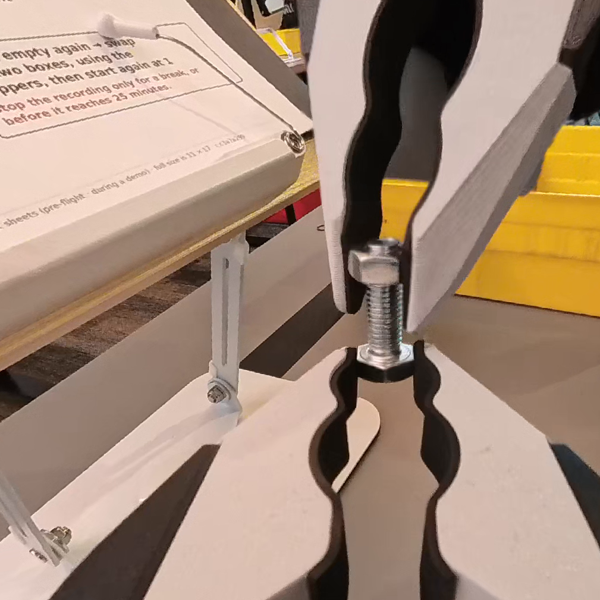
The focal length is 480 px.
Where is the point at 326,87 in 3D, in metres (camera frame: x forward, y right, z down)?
(0.137, 0.010, -0.051)

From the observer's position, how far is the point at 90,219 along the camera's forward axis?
0.585 ft

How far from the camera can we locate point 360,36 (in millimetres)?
131

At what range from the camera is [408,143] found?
15.6 cm

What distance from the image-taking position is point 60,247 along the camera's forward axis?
16.7 cm

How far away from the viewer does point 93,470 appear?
1.092 feet

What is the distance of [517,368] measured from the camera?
337mm

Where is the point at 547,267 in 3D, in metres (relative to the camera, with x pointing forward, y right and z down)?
(0.375, 0.206, -0.024)

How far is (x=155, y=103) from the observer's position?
24.9cm

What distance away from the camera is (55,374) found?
6.198ft

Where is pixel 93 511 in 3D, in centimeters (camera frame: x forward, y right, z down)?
(29.8, -12.1, 13.3)

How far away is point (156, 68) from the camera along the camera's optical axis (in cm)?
26.4
